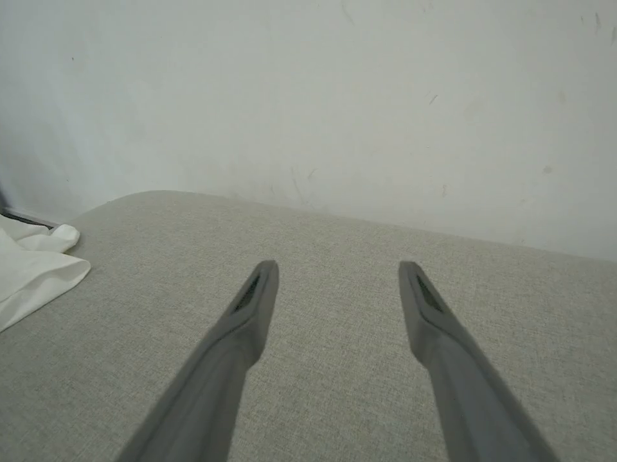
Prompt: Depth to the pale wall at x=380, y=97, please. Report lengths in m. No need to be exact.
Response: Somewhere near 0.44m.

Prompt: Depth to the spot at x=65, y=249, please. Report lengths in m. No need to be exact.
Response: Somewhere near 0.39m.

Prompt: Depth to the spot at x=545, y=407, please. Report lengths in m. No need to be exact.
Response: Somewhere near 0.17m.

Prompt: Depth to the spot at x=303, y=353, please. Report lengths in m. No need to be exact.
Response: Somewhere near 0.22m.

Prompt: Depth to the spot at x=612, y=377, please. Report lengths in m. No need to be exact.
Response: Somewhere near 0.18m.

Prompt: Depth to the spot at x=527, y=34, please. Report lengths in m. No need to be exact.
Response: Somewhere near 0.32m.

